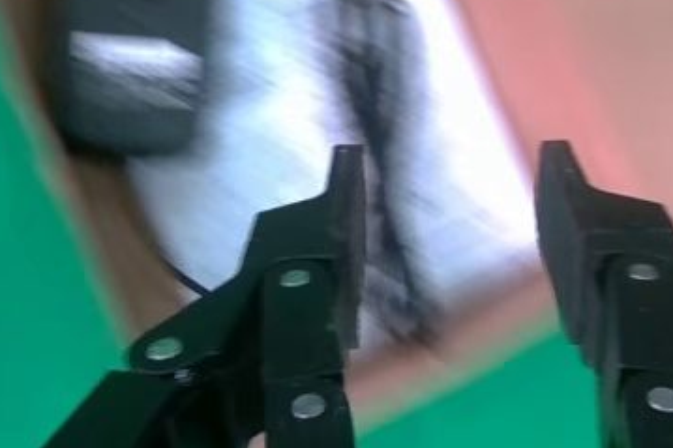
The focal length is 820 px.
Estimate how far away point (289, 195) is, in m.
0.325
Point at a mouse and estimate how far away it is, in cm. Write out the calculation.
Position in the image: (134, 12)
Endpoints: (53, 1), (214, 15)
Size in pixels = √((214 - 53)² + (15 - 1)²) = 162 px
Real size ≈ 5.4 cm
Depth = focal length · real size / size in pixels = 820 · 5.4 / 162 = 27.3 cm
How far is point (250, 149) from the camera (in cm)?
32.2
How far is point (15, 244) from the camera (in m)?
0.283
